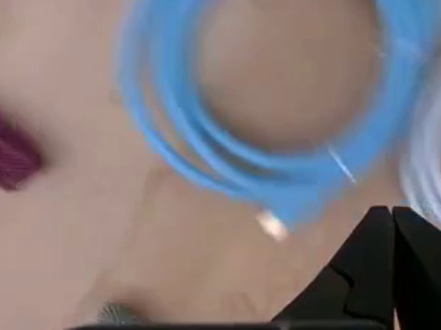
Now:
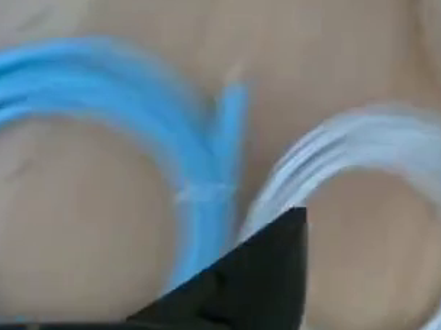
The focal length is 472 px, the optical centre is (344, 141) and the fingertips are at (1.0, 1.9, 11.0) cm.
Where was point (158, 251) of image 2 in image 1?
[354, 92]
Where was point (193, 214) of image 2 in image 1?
[395, 66]
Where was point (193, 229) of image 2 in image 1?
[390, 81]
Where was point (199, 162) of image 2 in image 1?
[409, 21]
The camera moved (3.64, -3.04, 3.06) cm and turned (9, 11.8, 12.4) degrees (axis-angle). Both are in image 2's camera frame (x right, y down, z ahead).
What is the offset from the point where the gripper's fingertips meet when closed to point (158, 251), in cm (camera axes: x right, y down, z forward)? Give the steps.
In image 1: (354, 92)
Lens distortion: small
With the camera's turn undone = (354, 92) rotated by (-9, -11.8, -12.4) degrees = (254, 175)
Parallax in x = 254 − 158 = 96 px
Pixels from centre = 254 − 344 = -90 px
Depth = (focal length × move right − pixels from centre × move ahead) / parallax = (472 × 3.64 − (-90) × 3.06) / 96 = (1718.08 − (-275.4)) / 96 = 1993.48 / 96 = 20.8 cm
Right of the camera = (x − centre x) × depth / focal length = (158 − 344) × 20.8 / 472 = -8.2 cm
Down from the camera = (y − centre y) × depth / focal length = (251 − 141) × 20.8 / 472 = 4.8 cm
Offset = (right, down, depth) − fingertips = (-8.2, 4.8, 20.8) − (1.0, 1.9, 11.0) = (-9.2, 2.9, 9.8) cm
If I closed now, would that point be between the fingertips? no
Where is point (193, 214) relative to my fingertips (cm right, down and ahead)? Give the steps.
In image 1: (395, 66)
Lens distortion: small
With the camera's turn undone = (395, 66) rotated by (-9, -11.8, -12.4) degrees = (289, 142)
Parallax in x = 289 − 193 = 96 px
Pixels from centre = 289 − 344 = -55 px
Depth = (focal length × move right − pixels from centre × move ahead) / parallax = (472 × 3.64 − (-55) × 3.06) / 96 = (1718.08 − (-168.3)) / 96 = 1886.38 / 96 = 19.6 cm
Right of the camera = (x − centre x) × depth / focal length = (193 − 344) × 19.6 / 472 = -6.3 cm
Down from the camera = (y − centre y) × depth / focal length = (214 − 141) × 19.6 / 472 = 3.0 cm
Offset = (right, down, depth) − fingertips = (-6.3, 3.0, 19.6) − (1.0, 1.9, 11.0) = (-7.3, 1.1, 8.6) cm
If I closed now, would that point be between the fingertips? no
